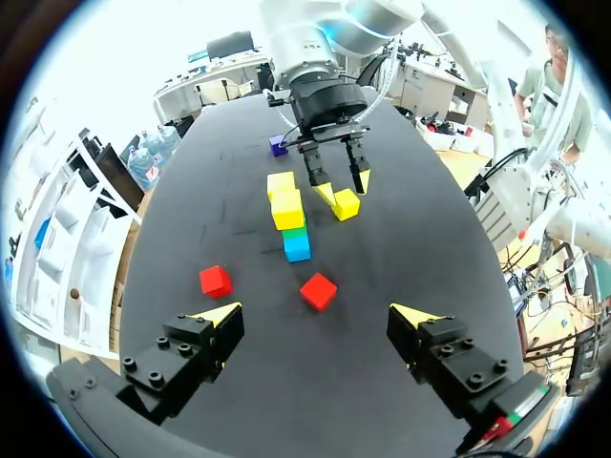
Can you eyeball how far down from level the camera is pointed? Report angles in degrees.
57
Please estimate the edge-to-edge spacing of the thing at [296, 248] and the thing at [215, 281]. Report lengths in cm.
8.2
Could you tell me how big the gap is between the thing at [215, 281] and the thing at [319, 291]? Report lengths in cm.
9.4
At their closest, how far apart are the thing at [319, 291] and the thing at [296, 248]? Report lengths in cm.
3.3
